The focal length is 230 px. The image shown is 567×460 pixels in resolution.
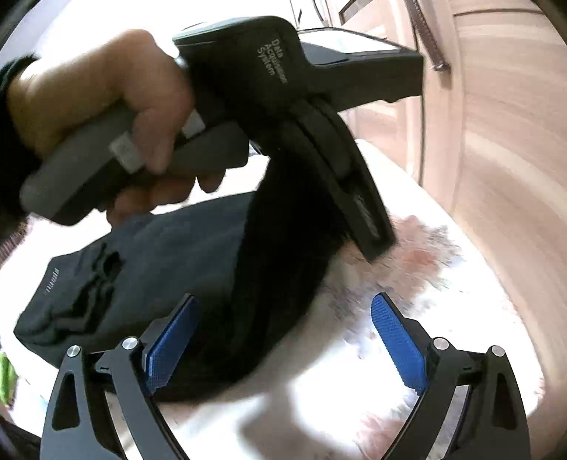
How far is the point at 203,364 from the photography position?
0.484 feet

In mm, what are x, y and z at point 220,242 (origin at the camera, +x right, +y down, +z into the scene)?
(-70, 14, 249)

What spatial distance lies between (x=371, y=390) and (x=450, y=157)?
25.7cm

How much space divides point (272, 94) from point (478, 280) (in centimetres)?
22.5

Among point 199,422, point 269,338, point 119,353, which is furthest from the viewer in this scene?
point 269,338

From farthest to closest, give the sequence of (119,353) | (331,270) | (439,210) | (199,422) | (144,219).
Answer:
(144,219) → (439,210) → (331,270) → (199,422) → (119,353)

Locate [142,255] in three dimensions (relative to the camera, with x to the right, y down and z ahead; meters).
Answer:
(-0.191, 0.033, 0.265)

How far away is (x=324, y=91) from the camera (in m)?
0.083

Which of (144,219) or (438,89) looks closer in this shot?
(438,89)

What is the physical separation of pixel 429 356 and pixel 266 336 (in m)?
0.131

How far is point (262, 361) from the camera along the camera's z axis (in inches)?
5.88

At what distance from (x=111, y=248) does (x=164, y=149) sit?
0.335 m

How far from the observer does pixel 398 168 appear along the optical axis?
353 millimetres

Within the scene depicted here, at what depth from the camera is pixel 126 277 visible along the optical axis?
23.6 cm

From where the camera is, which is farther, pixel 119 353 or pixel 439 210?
pixel 439 210

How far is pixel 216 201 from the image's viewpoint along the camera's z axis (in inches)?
12.41

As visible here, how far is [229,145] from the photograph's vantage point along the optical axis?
0.108 meters

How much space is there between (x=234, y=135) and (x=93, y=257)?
0.326 metres

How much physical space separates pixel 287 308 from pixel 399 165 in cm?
32.4

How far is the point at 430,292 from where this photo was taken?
161 millimetres

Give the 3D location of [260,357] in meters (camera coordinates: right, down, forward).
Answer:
(-0.018, 0.097, 0.153)

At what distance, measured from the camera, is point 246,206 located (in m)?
0.288

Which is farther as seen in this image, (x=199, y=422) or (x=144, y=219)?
(x=144, y=219)
